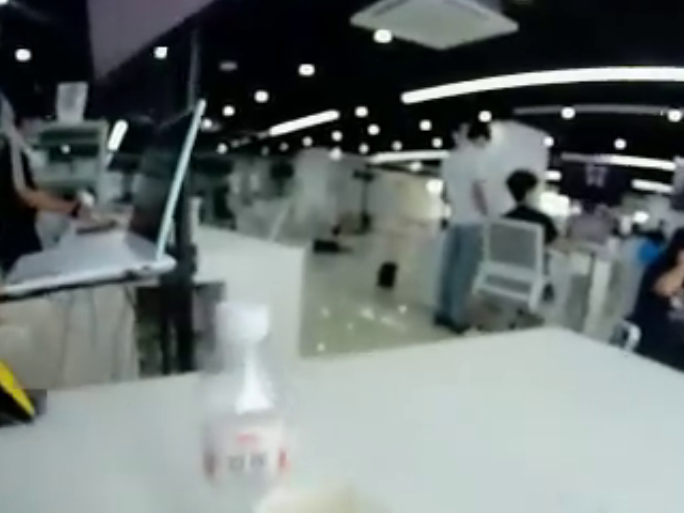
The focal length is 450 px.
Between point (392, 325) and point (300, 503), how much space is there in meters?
3.532

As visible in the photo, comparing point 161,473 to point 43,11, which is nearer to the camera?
point 161,473

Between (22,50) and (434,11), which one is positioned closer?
(434,11)

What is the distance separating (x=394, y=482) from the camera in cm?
36.5

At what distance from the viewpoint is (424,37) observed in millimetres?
3438

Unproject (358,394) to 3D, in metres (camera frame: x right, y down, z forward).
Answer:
(0.021, 0.174, 0.556)

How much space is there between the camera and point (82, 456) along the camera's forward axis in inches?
13.84

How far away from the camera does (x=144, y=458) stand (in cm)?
36.5

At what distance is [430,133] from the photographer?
16.661ft

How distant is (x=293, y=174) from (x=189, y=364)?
4410 millimetres

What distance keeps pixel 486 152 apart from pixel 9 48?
4474mm

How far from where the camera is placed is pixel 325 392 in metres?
0.555

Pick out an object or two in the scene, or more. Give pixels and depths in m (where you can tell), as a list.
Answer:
- bottle [242,424]: 0.283 m
- laptop [97,259]

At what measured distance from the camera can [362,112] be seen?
5.146 meters

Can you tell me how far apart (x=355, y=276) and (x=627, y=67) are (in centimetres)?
371.4

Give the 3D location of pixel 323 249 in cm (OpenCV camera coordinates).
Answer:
(-20.7, -8.9, 524.4)

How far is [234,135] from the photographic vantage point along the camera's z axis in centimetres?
483.9

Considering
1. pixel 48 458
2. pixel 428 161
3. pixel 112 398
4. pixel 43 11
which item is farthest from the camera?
pixel 428 161
